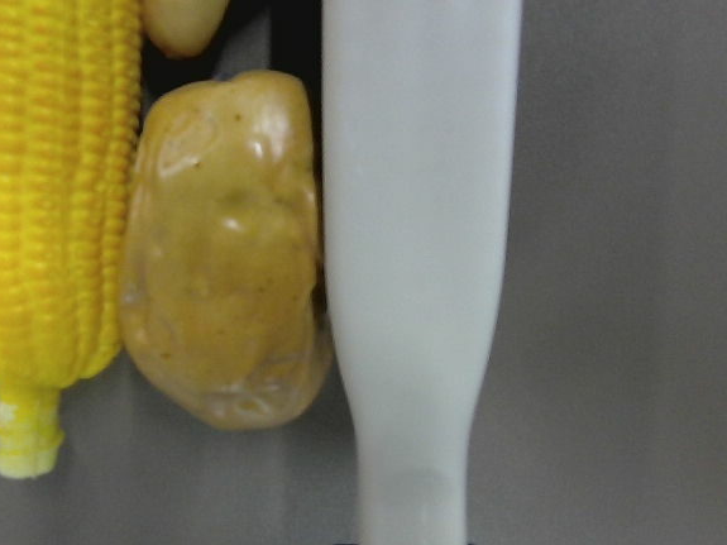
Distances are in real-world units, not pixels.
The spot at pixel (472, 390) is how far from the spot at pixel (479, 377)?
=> 3 mm
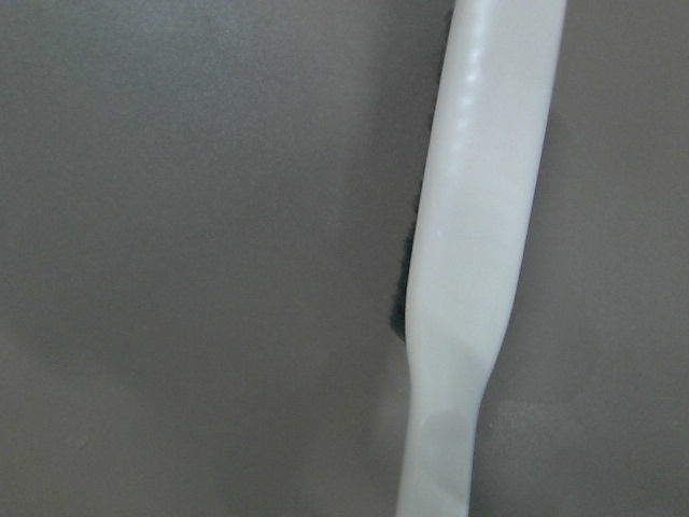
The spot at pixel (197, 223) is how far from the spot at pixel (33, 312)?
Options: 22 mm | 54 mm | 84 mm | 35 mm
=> 84 mm
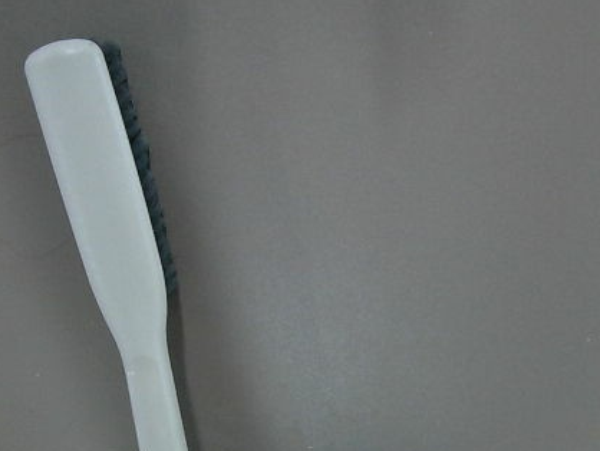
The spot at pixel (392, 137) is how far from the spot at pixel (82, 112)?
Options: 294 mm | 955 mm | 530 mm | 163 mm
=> 163 mm
